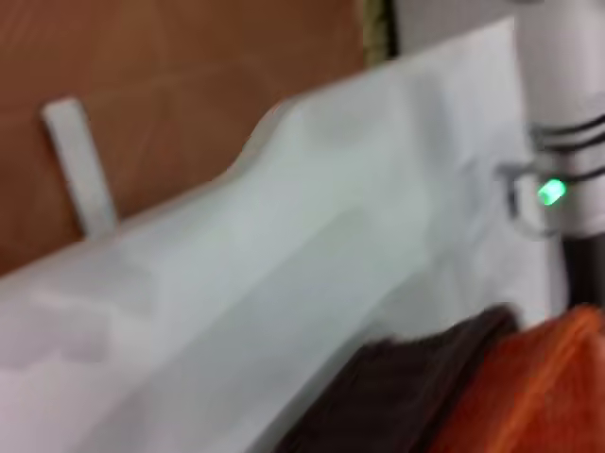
[request] How much distance separates the camera from the surface at [146, 271]? Use meters.
[reply] roughly 0.243m
[request] What's the range from the camera to the brown basket at [397, 397]? Use meters.
[reply] roughly 0.282m
[request] From this vantage point, how far off is the surface at [468, 382]? Use meters.
[reply] roughly 0.284m
[request] Can you measure the surface at [423, 185] to the brown basket at [397, 397]? Use meters.
[reply] roughly 0.190m
[request] depth of the surface at [398, 90]
Use meters.
[reply] roughly 0.389m
